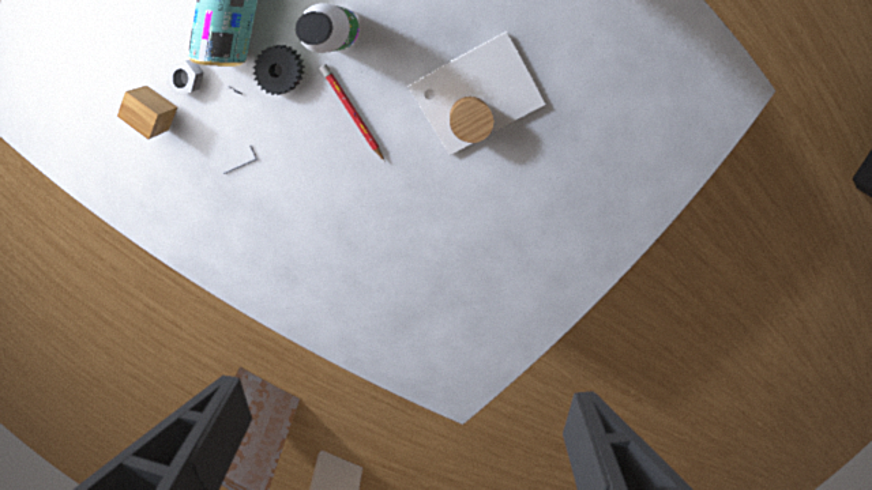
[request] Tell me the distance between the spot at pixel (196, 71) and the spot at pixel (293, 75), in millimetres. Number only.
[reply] 125
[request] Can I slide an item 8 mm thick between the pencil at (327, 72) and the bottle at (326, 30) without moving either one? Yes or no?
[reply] yes
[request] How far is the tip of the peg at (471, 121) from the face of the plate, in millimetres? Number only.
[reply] 29
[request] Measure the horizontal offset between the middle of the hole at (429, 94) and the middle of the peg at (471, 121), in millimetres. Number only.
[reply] 49
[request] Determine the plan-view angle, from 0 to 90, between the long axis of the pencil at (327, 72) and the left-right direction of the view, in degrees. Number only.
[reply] 60
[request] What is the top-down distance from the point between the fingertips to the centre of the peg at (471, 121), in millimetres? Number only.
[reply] 38
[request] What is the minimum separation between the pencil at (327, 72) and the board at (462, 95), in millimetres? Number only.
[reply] 61
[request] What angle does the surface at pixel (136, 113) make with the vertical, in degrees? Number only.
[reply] 90
